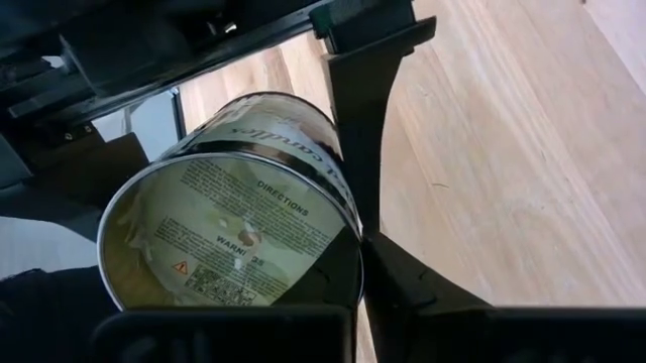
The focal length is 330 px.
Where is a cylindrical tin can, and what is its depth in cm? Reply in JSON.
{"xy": [229, 225], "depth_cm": 11.9}
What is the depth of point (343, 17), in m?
0.09
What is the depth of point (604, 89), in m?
0.21
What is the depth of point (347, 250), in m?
0.08
